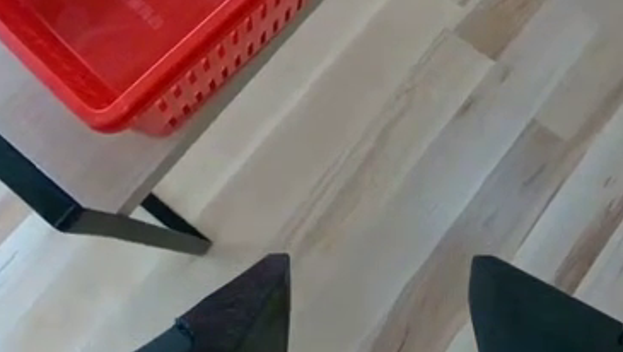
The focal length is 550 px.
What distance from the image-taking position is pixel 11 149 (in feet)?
0.653

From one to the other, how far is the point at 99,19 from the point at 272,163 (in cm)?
16.3

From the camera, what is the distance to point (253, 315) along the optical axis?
0.077 meters

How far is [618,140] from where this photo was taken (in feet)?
1.215

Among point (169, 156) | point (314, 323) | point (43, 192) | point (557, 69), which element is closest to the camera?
point (43, 192)

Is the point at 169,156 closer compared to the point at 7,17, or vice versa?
the point at 7,17

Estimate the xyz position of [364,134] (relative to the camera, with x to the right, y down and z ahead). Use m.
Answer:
(0.037, -0.028, 0.380)

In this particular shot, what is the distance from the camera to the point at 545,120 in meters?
0.377

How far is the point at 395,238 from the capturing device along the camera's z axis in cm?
36.0

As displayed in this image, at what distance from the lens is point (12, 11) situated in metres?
0.225

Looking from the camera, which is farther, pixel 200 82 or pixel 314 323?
pixel 314 323

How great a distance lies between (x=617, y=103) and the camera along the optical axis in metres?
0.377

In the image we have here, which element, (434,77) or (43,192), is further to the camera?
(434,77)

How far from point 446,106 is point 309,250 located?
0.137 m

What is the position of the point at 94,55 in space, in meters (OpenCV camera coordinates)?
(-0.089, -0.049, 0.232)

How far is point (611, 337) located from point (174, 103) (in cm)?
16.7

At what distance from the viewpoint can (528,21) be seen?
39.6cm

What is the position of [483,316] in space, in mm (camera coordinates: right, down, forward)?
(31, 25, 96)

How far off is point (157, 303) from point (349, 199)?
140mm

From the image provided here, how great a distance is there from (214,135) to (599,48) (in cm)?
28.2

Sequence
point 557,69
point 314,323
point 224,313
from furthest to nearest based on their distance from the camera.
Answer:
point 557,69
point 314,323
point 224,313

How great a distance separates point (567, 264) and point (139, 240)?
0.265 meters

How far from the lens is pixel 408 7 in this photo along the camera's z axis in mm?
402
